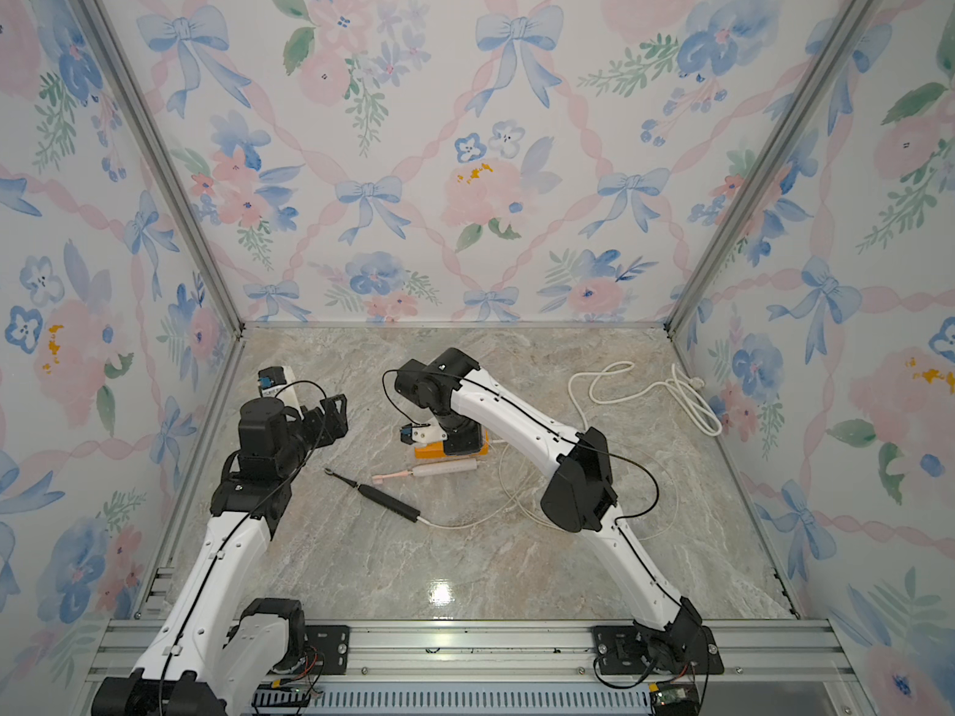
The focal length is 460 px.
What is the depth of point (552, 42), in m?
0.78
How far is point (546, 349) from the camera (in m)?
1.19
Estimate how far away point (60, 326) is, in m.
0.66
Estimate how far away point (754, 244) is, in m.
0.97
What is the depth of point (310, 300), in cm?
121.2
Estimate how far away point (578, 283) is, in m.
1.16
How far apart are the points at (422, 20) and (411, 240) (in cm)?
41.8
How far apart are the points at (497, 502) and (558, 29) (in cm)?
85.4
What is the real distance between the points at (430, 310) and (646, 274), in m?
0.55
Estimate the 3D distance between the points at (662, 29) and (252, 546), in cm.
99.7
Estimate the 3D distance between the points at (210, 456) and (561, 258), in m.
0.93
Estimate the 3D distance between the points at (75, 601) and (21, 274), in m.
0.49
